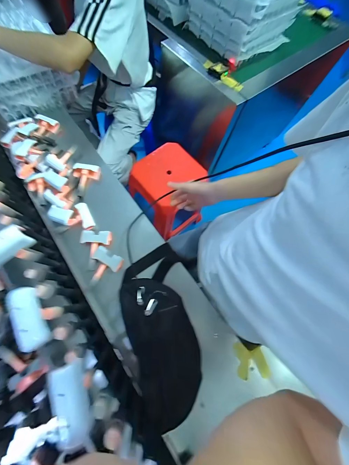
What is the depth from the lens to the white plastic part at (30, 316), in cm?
27.5
